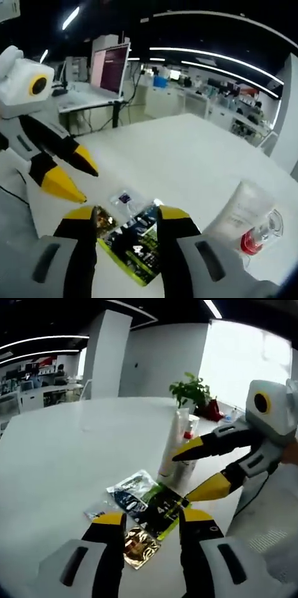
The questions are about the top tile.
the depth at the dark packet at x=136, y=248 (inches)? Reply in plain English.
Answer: The dark packet at x=136, y=248 sits about 7 inches away.
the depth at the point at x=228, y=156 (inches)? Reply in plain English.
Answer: The point at x=228, y=156 sits about 21 inches away.
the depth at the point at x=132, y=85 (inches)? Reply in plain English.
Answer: The point at x=132, y=85 sits about 128 inches away.
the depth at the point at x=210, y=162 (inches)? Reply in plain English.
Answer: The point at x=210, y=162 sits about 19 inches away.
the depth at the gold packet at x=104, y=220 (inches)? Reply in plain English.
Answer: The gold packet at x=104, y=220 sits about 9 inches away.
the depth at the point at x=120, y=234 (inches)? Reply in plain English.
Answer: The point at x=120, y=234 sits about 8 inches away.
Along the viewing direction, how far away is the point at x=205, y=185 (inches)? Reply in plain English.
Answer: Somewhere near 14 inches.
